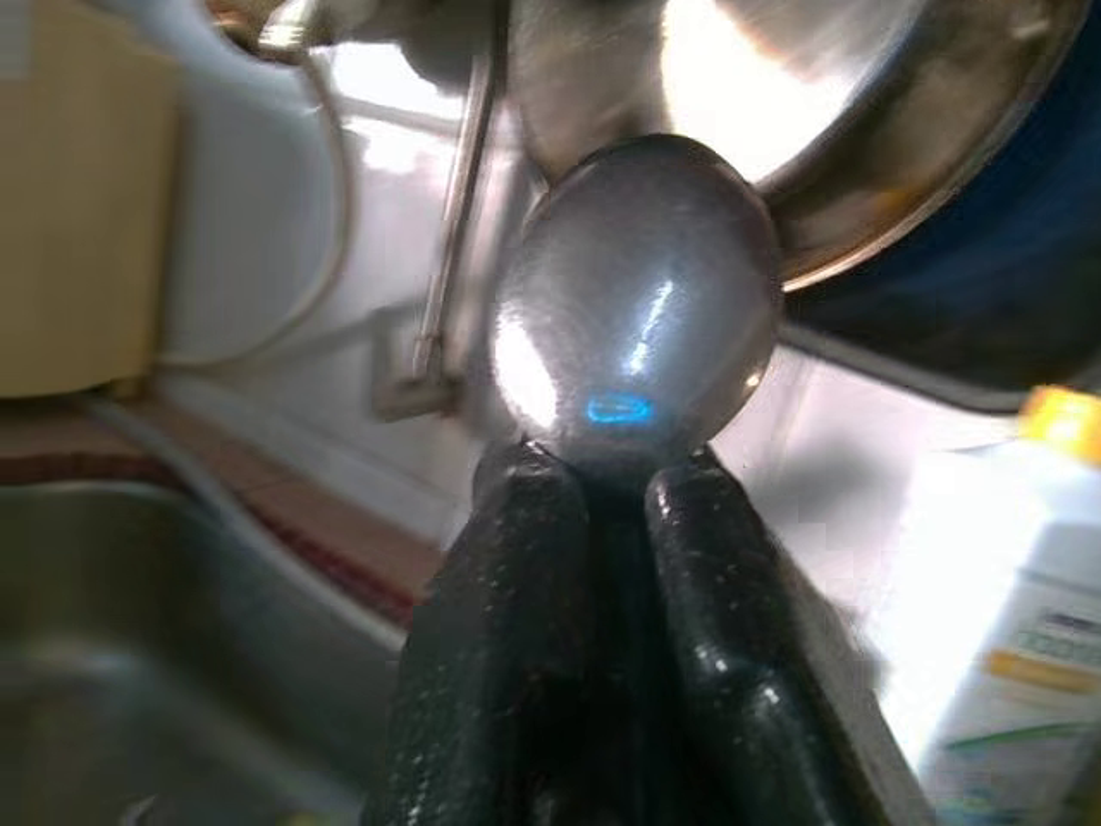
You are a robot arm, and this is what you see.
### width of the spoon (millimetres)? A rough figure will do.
36 mm

